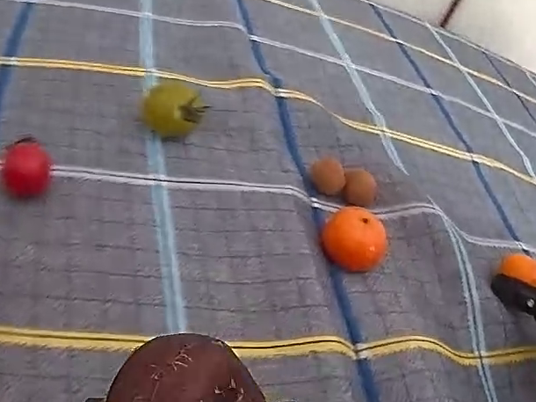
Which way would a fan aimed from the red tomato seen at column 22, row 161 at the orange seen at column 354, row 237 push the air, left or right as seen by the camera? right
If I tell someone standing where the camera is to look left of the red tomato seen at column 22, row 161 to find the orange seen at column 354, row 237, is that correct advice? no
